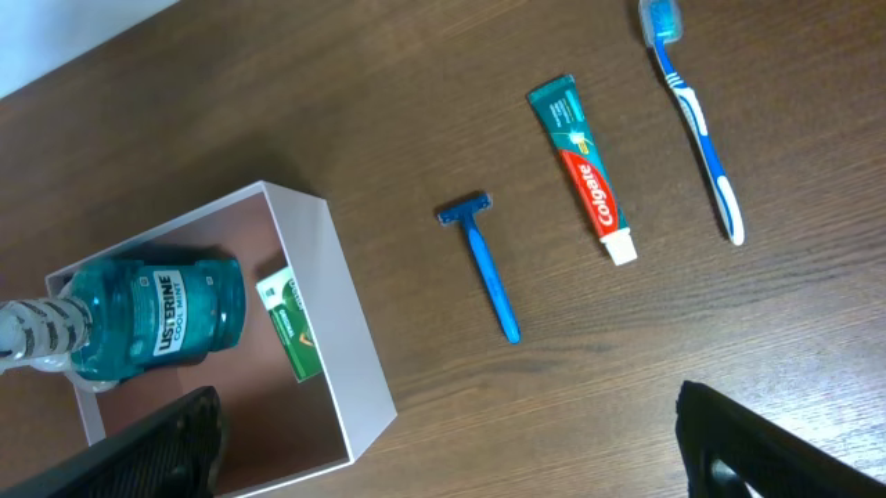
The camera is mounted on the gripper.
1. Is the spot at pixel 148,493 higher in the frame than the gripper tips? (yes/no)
no
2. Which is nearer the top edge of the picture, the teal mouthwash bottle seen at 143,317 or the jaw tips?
the teal mouthwash bottle seen at 143,317
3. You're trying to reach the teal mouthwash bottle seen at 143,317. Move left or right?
left
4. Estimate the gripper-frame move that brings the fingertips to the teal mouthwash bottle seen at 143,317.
left: 18.9 cm / down: 8.7 cm / forward: 16.6 cm
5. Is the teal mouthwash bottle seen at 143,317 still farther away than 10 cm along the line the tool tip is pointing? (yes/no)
yes
